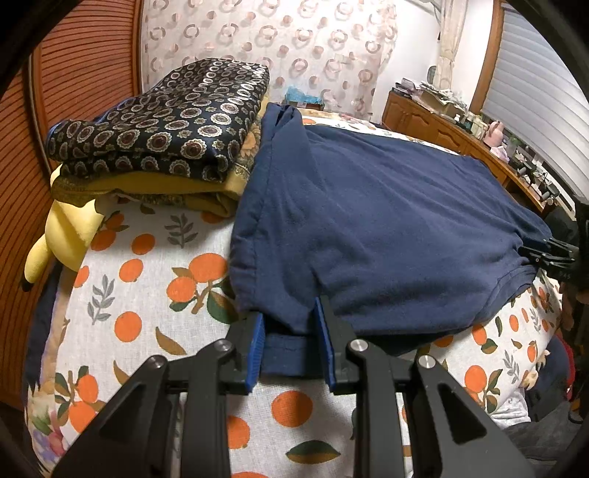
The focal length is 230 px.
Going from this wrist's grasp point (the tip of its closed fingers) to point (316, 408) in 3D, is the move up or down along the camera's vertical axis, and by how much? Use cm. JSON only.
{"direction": "down", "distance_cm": 5.0}

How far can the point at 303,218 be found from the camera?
5.77 inches

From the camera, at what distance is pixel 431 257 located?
152mm

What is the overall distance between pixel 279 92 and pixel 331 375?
7.242 ft

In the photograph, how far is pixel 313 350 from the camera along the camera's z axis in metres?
0.108

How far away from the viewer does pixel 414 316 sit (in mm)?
115

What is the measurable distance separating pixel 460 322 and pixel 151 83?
2419 millimetres

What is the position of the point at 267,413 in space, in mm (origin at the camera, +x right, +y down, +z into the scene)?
(-12, 85, 90)

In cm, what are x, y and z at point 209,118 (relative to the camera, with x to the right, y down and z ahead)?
(-5.8, -9.0, 13.5)

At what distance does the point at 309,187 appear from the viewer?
0.165m

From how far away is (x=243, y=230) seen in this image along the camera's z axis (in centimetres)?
13.2

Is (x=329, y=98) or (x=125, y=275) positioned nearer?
(x=125, y=275)

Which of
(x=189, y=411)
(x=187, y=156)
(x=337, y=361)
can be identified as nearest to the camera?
(x=189, y=411)

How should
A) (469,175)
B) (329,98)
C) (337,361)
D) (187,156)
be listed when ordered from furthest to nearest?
(329,98) > (469,175) > (187,156) > (337,361)

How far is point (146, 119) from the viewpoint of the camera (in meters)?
0.121

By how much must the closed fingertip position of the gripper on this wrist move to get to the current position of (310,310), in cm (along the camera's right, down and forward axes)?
(1.1, 0.1, -1.2)

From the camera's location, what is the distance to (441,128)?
1.308 meters

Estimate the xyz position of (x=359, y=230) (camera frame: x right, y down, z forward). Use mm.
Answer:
(49, -10, 161)

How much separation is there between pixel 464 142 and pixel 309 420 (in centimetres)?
178.2

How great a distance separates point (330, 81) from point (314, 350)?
2.264 metres

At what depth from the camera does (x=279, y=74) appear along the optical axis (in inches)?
63.23

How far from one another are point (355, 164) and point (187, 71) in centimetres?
30.2

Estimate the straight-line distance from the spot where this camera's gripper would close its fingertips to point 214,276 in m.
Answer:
0.052

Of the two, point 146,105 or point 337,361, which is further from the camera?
point 146,105

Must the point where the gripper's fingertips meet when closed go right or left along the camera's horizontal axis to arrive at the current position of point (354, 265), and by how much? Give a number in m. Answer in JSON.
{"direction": "right", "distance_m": 0.040}

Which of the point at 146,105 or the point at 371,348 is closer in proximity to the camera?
the point at 371,348

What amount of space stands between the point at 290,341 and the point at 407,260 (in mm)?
100
